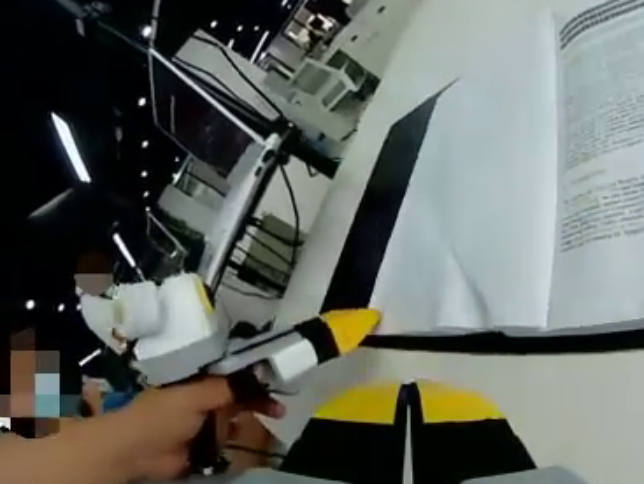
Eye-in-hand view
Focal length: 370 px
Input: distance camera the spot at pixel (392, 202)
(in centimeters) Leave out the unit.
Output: 39
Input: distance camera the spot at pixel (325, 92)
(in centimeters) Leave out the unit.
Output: 325
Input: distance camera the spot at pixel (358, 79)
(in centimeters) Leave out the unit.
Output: 306
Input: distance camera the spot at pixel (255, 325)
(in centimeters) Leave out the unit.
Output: 185
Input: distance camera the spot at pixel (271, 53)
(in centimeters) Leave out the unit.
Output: 531
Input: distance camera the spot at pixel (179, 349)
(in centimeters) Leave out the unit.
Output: 23
